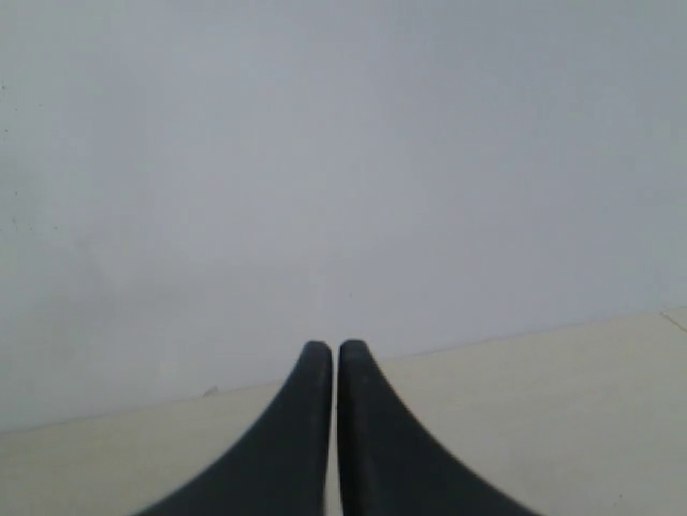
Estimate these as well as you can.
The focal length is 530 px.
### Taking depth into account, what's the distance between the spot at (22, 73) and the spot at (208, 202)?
~239 mm.

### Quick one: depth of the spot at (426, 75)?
~576 mm.

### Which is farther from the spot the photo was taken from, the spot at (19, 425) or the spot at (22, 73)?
The spot at (19, 425).

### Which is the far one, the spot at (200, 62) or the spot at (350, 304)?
The spot at (350, 304).

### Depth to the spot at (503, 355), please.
~660 mm.

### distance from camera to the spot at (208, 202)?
~627 mm.

